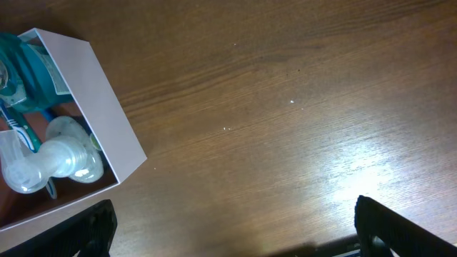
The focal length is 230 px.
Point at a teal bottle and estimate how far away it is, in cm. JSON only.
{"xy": [33, 90], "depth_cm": 22.7}
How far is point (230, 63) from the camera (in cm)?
33.4
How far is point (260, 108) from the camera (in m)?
0.346
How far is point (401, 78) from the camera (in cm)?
33.4
